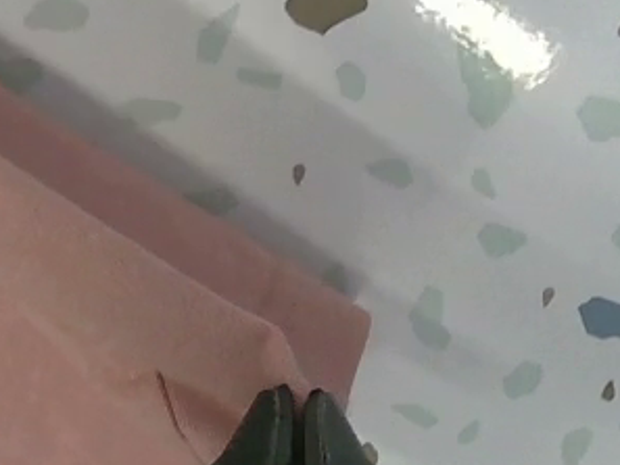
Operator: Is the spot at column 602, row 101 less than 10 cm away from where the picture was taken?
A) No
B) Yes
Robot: A
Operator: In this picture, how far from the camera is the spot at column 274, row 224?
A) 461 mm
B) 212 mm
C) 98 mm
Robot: B
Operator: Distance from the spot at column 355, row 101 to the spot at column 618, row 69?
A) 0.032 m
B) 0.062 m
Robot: B
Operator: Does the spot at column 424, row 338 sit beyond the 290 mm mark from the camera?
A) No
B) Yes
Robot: A
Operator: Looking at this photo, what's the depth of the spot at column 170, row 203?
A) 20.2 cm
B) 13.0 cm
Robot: A
